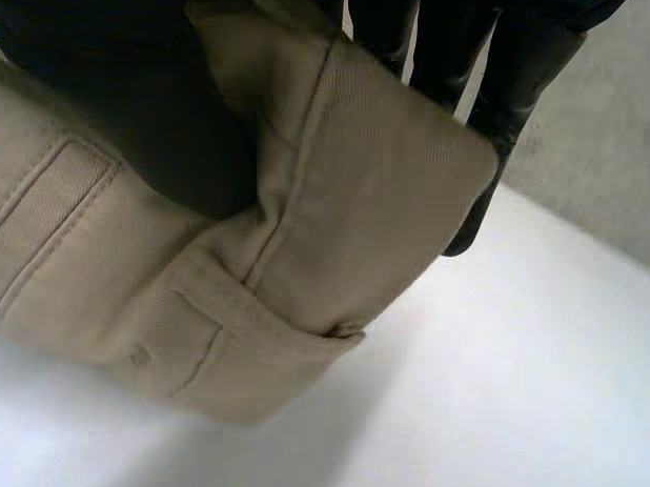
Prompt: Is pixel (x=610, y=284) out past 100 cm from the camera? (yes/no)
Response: No.

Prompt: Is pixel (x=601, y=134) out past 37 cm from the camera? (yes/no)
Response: Yes.

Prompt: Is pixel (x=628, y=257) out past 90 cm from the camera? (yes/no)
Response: No.

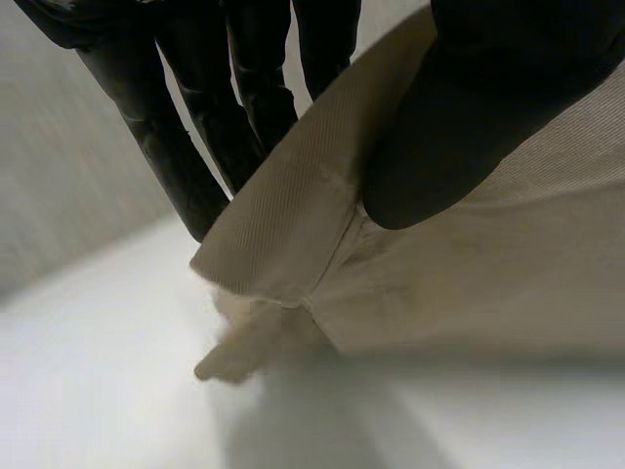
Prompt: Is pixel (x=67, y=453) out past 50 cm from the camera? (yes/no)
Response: No.

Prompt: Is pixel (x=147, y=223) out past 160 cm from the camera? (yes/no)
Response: No.

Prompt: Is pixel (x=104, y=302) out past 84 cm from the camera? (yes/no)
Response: No.

